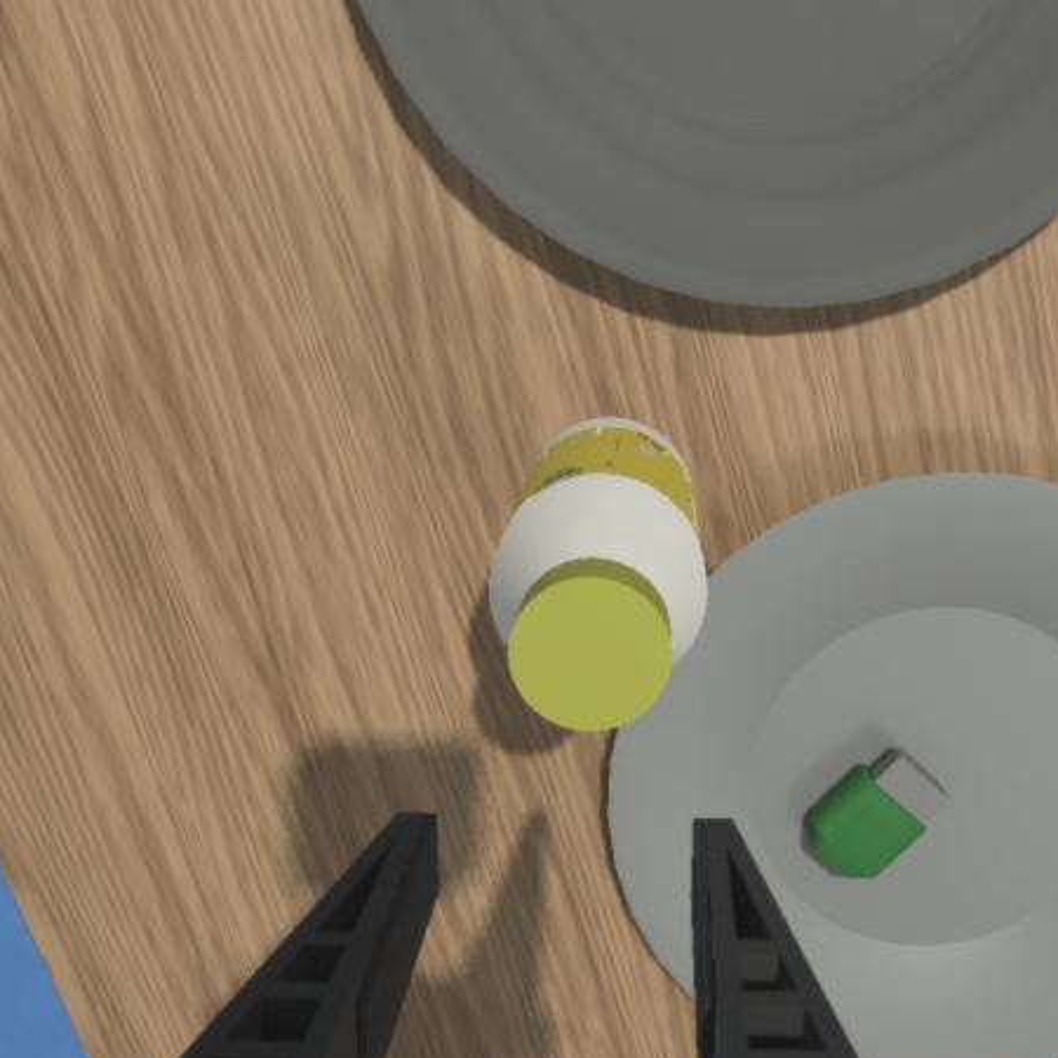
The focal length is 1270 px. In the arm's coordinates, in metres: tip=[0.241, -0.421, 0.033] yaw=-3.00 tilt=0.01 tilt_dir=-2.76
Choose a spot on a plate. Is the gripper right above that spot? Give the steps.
Plate: pixel (1030, 737)
Going straight down, the gripper lands at: (593, 633)
Offset right in the picture ~ 0.123 m
Offset up in the picture ~ -0.071 m
Picture right, in the arm's axes = (cos(yaw), sin(yaw)) = (cos(-3.00), sin(-3.00)) = (-0.990, -0.141)
Picture up, in the arm's axes = (-sin(yaw), cos(yaw)) = (0.141, -0.990)
Move = offset right * picture right + offset up * picture up = 0.123 * (-0.990, -0.141) + (-0.071) * (0.141, -0.990) = (-0.132, 0.053) m
New position = tip + move = (0.241, -0.421) + (-0.132, 0.053) = (0.109, -0.368) m
Distance to move = sqrt((-0.132)**2 + 0.053**2) = 0.142 m
Lined up (within 0.02 m)? 0.142 >= 0.02, so no
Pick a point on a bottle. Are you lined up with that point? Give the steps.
Bottle: pixel (600, 574)
Going straight down, the gripper lands at: (593, 633)
Offset right in the picture ~ 0.002 m
Offset up in the picture ~ 0.011 m
Picture right, in the arm's axes = (cos(yaw), sin(yaw)) = (cos(-3.00), sin(-3.00)) = (-0.990, -0.141)
Picture up, in the arm's axes = (-sin(yaw), cos(yaw)) = (0.141, -0.990)
Move = offset right * picture right + offset up * picture up = 0.002 * (-0.990, -0.141) + 0.011 * (0.141, -0.990) = (0.000, -0.011) m
New position = tip + move = (0.241, -0.421) + (0.000, -0.011) = (0.241, -0.432) m
Distance to move = sqrt(0.000**2 + (-0.011)**2) = 0.011 m
Lined up (within 0.02 m)? 0.011 < 0.02, so yes
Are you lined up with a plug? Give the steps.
Plug: pixel (875, 814)
Going straight down, the gripper lands at: (593, 633)
Offset right in the picture ~ 0.077 m
Offset up in the picture ~ -0.090 m
Picture right, in the arm's axes = (cos(yaw), sin(yaw)) = (cos(-3.00), sin(-3.00)) = (-0.990, -0.141)
Picture up, in the arm's axes = (-sin(yaw), cos(yaw)) = (0.141, -0.990)
Move = offset right * picture right + offset up * picture up = 0.077 * (-0.990, -0.141) + (-0.090) * (0.141, -0.990) = (-0.089, 0.078) m
New position = tip + move = (0.241, -0.421) + (-0.089, 0.078) = (0.152, -0.343) m
Distance to move = sqrt((-0.089)**2 + 0.078**2) = 0.118 m
Lined up (within 0.02 m)? 0.118 >= 0.02, so no
